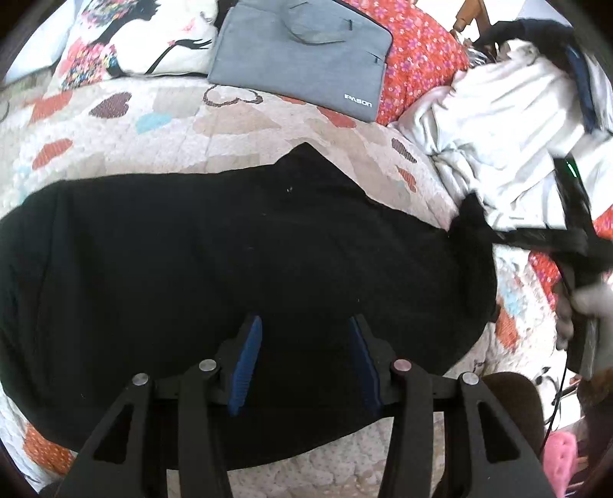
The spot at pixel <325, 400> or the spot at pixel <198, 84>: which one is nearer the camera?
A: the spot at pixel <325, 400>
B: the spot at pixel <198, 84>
A
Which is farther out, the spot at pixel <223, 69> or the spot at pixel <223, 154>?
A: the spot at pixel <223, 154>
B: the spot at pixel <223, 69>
B
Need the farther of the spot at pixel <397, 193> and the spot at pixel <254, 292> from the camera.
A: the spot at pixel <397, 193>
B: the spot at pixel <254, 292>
A
